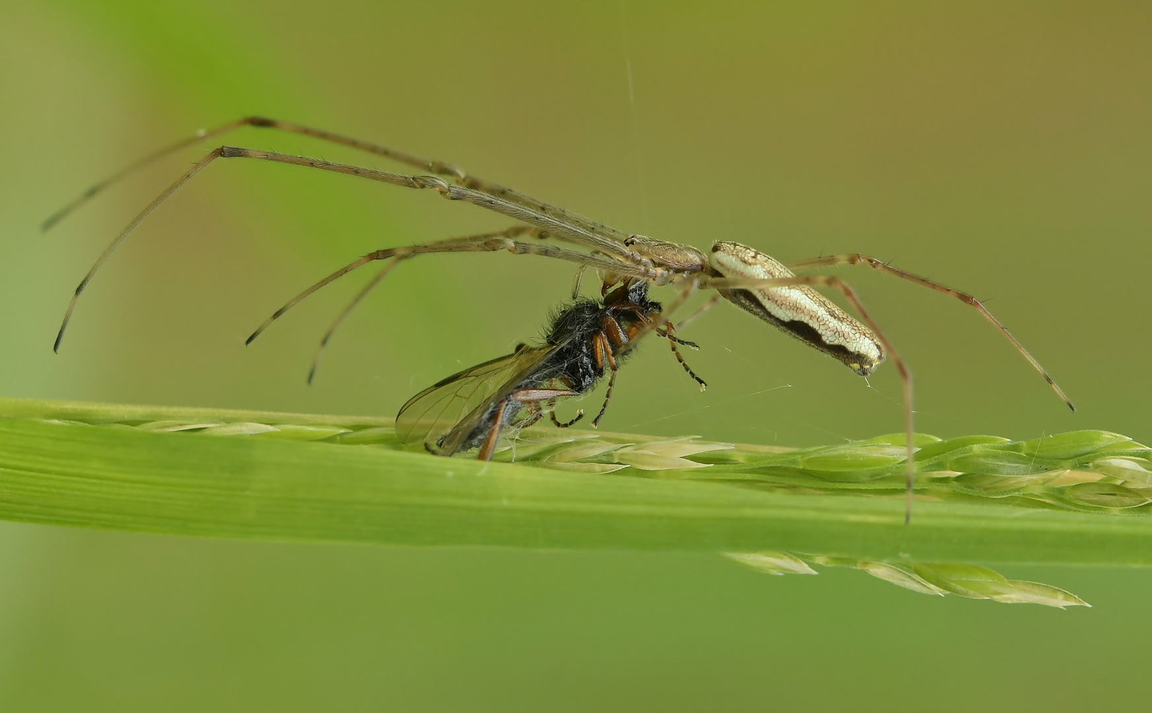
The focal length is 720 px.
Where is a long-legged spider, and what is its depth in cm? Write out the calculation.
Pixel: (604, 255)
Edge pixels: (86, 193), (1074, 407)
Size in the image = √((1074 - 86)² + (407 - 193)²) = 1011 px
Real size ≈ 4.1 cm
Depth = focal length × real size / size in the image = 720 × 4.1 / 1011 = 2.9 cm
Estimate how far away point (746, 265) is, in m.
0.030
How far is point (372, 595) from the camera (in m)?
0.034
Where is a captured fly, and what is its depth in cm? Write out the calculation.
Pixel: (535, 375)
Edge pixels: (406, 442), (659, 311)
Size in the image = √((659 - 406)² + (442 - 311)²) = 285 px
Real size ≈ 1.1 cm
Depth = focal length × real size / size in the image = 720 × 1.1 / 285 = 2.8 cm
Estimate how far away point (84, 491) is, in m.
0.019
